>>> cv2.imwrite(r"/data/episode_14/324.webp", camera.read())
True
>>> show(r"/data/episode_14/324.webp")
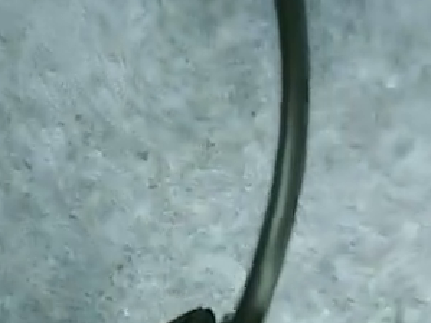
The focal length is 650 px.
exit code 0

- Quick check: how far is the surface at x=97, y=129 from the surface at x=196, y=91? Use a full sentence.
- The real-world distance between the surface at x=97, y=129 and the surface at x=196, y=91 is approximately 30 mm.
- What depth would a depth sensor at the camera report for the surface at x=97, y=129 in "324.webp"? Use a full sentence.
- The range from the camera to the surface at x=97, y=129 in "324.webp" is 179 mm.
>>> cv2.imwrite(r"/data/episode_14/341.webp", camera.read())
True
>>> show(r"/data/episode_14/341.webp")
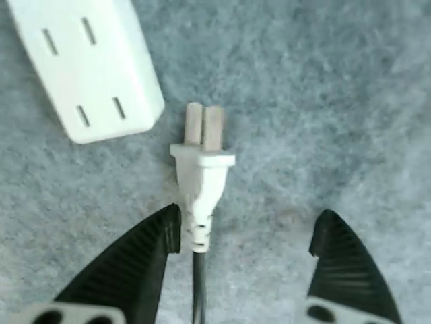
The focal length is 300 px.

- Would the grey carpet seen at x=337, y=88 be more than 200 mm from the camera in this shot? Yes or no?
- No
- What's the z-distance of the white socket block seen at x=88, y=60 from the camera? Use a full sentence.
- From where the picture was taken, the white socket block seen at x=88, y=60 is about 96 mm away.
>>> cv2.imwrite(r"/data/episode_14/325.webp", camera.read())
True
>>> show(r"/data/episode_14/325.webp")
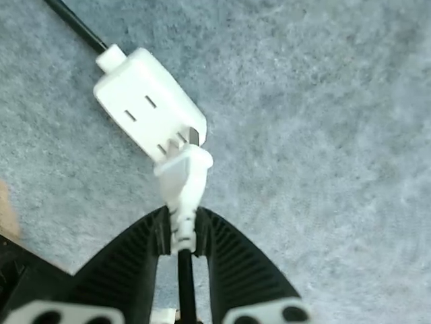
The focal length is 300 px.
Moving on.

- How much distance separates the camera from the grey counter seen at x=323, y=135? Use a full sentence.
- The distance from the camera to the grey counter seen at x=323, y=135 is 165 mm.
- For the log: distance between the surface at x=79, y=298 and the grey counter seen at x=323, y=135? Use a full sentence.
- Going straight from the surface at x=79, y=298 to the grey counter seen at x=323, y=135 covers 137 mm.
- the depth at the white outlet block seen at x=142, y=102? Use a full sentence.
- The white outlet block seen at x=142, y=102 appears at a camera distance of 134 mm.
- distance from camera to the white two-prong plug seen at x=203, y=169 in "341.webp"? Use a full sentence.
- The estimated depth of the white two-prong plug seen at x=203, y=169 in "341.webp" from the camera is 116 mm.
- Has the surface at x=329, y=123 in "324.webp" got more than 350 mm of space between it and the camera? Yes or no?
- No
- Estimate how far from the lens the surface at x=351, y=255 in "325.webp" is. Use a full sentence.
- Measured from the camera, the surface at x=351, y=255 in "325.webp" is 219 mm away.
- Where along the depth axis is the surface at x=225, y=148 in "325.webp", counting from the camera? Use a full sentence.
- The depth of the surface at x=225, y=148 in "325.webp" is 173 mm.
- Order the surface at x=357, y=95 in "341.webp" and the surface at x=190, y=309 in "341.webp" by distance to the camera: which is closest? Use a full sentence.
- From the camera's viewpoint, the closer of the surface at x=357, y=95 in "341.webp" and the surface at x=190, y=309 in "341.webp" is the surface at x=357, y=95 in "341.webp".
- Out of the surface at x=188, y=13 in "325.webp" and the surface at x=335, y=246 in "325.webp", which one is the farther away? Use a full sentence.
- Depth comparison of the surface at x=188, y=13 in "325.webp" and the surface at x=335, y=246 in "325.webp": the farther is the surface at x=335, y=246 in "325.webp".
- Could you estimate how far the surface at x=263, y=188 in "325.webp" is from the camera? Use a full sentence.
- The surface at x=263, y=188 in "325.webp" appears at a camera distance of 188 mm.
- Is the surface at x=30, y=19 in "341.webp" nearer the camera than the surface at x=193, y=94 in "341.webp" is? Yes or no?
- Yes
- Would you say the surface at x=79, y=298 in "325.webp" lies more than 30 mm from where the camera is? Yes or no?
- Yes
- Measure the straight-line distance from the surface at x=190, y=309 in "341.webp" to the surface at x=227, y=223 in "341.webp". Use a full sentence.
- The distance of the surface at x=190, y=309 in "341.webp" from the surface at x=227, y=223 in "341.webp" is about 64 mm.
